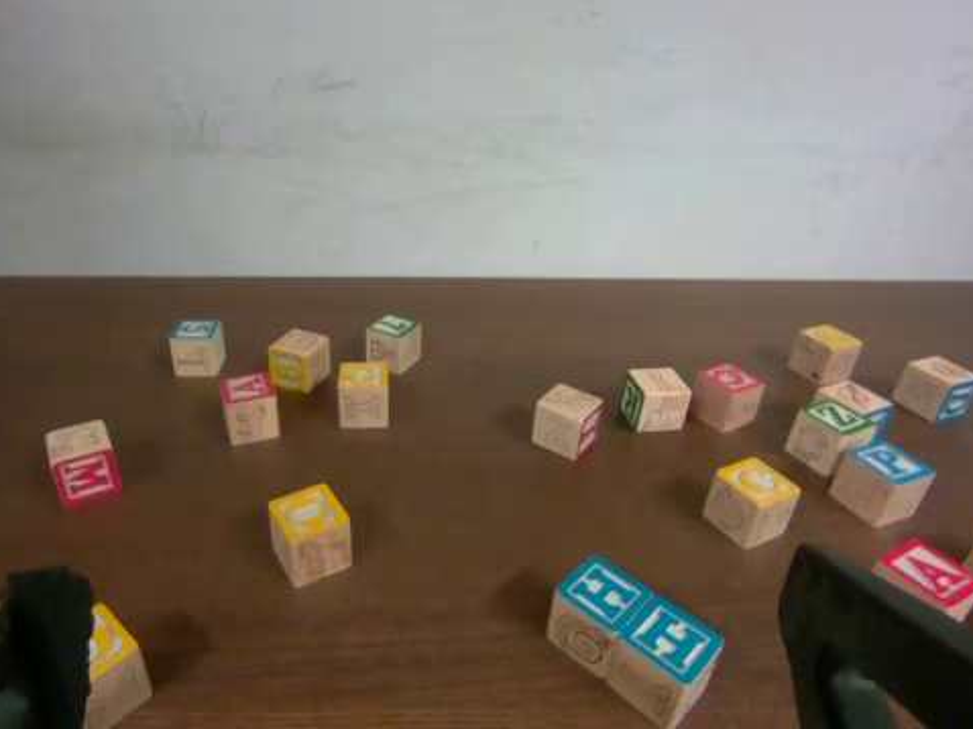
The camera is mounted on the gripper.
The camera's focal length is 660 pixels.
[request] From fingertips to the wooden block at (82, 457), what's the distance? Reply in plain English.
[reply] About 12.2 inches.
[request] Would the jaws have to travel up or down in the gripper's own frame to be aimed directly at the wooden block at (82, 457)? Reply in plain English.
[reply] It's down.
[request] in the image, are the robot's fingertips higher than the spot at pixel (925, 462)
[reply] No.
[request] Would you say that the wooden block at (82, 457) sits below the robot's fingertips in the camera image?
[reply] No.
